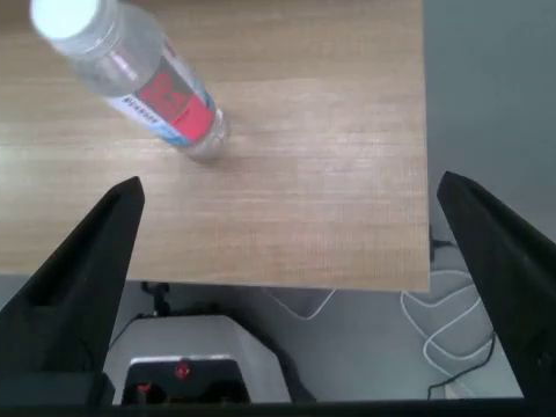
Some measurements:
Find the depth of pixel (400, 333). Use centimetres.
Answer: 102.6 cm
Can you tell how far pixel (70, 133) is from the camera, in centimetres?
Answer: 38.9 cm
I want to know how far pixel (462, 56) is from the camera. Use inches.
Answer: 41.7 in
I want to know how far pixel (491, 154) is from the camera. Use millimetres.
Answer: 1025 mm
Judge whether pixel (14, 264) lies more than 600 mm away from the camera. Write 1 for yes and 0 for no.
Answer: 0
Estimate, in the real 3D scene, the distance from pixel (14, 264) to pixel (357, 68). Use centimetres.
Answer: 39.7 cm
